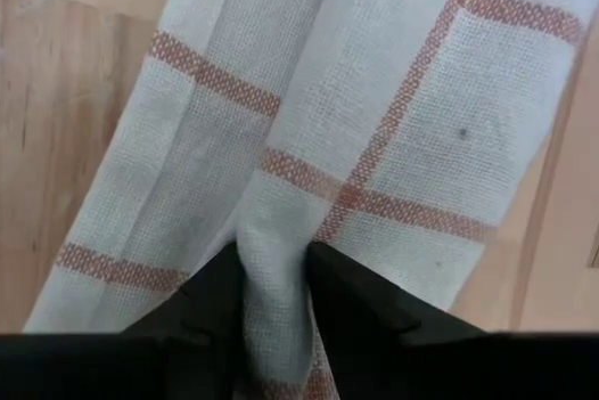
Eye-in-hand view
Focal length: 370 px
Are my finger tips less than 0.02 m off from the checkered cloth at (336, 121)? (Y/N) N
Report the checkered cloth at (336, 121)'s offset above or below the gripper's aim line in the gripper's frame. up 0.040 m
